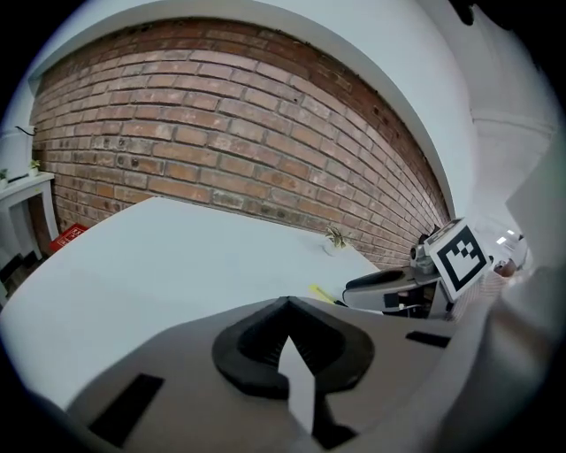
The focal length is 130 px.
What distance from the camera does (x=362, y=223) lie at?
62.2 centimetres

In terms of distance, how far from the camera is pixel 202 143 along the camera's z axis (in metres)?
0.330

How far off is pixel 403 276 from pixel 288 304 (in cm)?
16.1

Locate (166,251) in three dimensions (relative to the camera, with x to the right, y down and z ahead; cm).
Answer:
(-19.3, 3.9, 17.6)

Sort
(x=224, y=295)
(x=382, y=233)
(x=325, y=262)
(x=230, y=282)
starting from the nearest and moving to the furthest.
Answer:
(x=224, y=295)
(x=230, y=282)
(x=325, y=262)
(x=382, y=233)

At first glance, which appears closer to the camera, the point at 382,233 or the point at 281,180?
the point at 281,180

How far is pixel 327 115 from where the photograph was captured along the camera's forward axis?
0.381 meters

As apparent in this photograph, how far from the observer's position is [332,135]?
417 mm

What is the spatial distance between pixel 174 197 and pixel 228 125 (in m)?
0.291

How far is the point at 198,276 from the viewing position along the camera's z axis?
166 millimetres

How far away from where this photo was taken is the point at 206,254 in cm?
21.4

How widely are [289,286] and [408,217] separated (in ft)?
3.335

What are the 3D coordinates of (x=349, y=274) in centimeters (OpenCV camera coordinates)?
(17.5, 12.4, 32.2)

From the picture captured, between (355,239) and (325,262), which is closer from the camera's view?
(325,262)

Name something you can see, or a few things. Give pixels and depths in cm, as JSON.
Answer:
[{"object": "knife", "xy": [320, 293], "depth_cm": 22.4}]

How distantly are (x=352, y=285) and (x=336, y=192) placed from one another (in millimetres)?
415

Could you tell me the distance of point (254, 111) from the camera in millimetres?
331

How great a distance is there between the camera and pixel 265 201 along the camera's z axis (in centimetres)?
45.8
